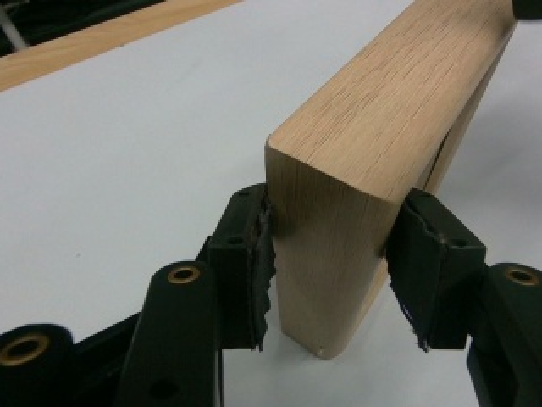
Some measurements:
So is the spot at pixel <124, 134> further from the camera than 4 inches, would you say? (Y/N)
Y.
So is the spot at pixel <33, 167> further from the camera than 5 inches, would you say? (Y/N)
Y.
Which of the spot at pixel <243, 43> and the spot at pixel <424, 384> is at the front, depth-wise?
spot at pixel <424, 384>
